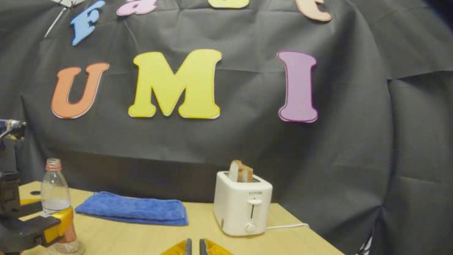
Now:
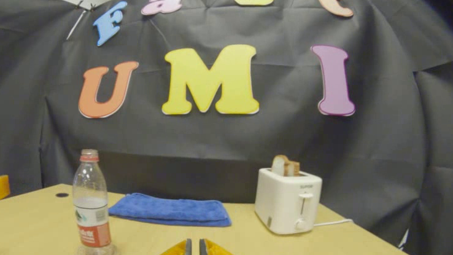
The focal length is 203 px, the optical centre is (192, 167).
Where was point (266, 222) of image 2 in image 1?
[220, 223]
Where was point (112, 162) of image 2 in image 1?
[81, 161]
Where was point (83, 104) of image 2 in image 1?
[55, 104]
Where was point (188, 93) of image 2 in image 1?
[153, 97]
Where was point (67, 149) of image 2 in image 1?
[41, 147]
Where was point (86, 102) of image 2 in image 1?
[58, 103]
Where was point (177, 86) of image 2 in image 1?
[143, 90]
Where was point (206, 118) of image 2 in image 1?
[169, 121]
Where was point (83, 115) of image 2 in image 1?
[56, 115]
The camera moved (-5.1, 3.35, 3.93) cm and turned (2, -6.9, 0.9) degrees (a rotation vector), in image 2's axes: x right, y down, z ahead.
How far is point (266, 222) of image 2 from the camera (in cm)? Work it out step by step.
Same point in image 1: (220, 223)
Lens distortion: too large to triangulate
Depth by eye ≈ 52.4 cm
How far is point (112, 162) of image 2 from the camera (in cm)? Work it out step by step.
Same point in image 1: (81, 161)
Lens distortion: too large to triangulate
Depth by eye ≈ 85.5 cm
